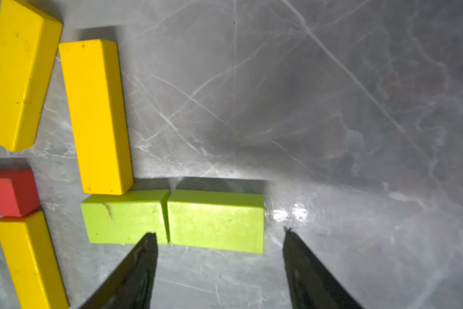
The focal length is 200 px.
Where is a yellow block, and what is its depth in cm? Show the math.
Position in the image: (90, 59)
Endpoints: (71, 121), (125, 114)
Span in pixels = sqrt((125 - 71)**2 + (121 - 114)**2) = 54 px
Physical span ~ 3.3 cm
Depth = focal length * physical span / span in pixels = 200 * 3.3 / 54 = 12.2 cm
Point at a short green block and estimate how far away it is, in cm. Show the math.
Position in the image: (214, 220)
Endpoints: (168, 218), (263, 224)
Span in pixels = sqrt((263 - 168)**2 + (224 - 218)**2) = 95 px
Physical span ~ 5.9 cm
Depth = focal length * physical span / span in pixels = 200 * 5.9 / 95 = 12.4 cm
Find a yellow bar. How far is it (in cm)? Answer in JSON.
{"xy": [22, 233], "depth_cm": 15.3}
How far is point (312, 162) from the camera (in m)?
0.123
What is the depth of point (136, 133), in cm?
13.9
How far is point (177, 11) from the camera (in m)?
0.119
